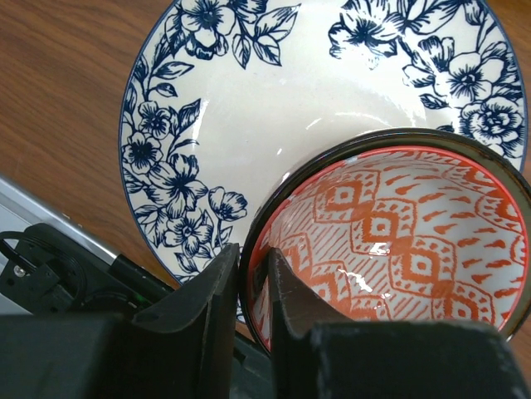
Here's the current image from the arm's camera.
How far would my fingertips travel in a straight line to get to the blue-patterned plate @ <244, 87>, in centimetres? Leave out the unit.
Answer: 9.2
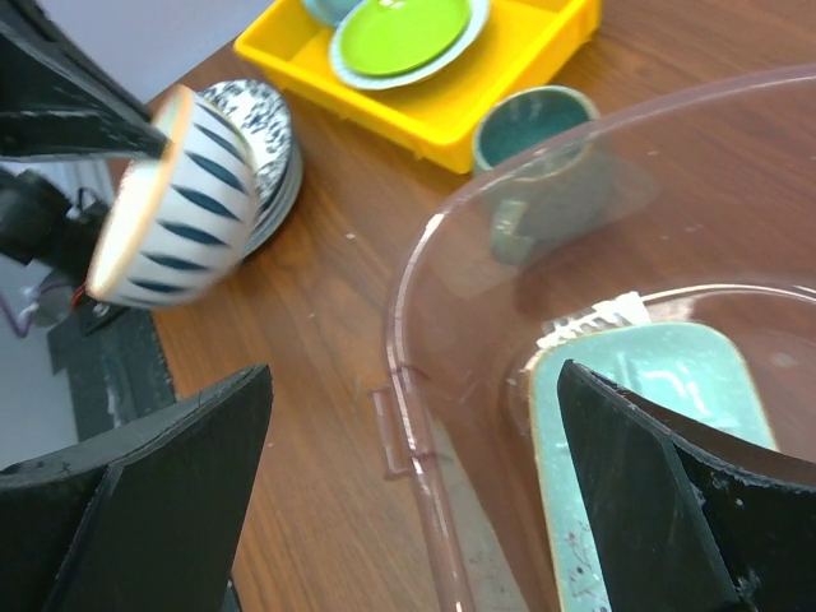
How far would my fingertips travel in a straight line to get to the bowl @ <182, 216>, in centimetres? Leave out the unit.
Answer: 12.8
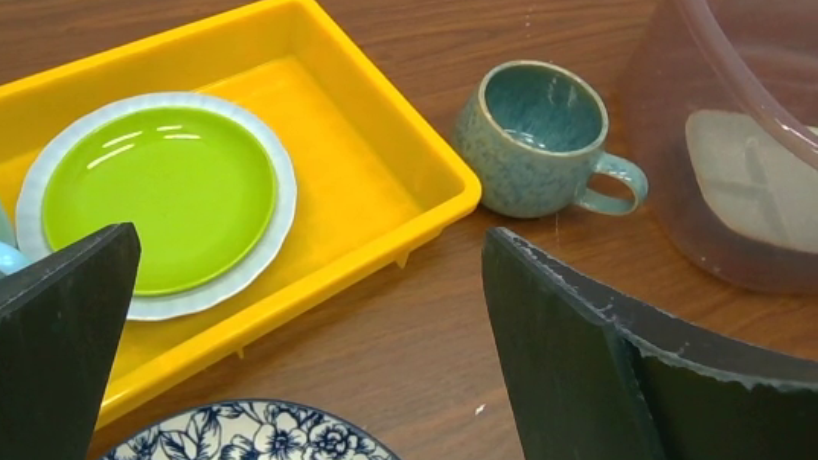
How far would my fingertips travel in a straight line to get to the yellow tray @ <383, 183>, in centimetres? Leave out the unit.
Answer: 31.9
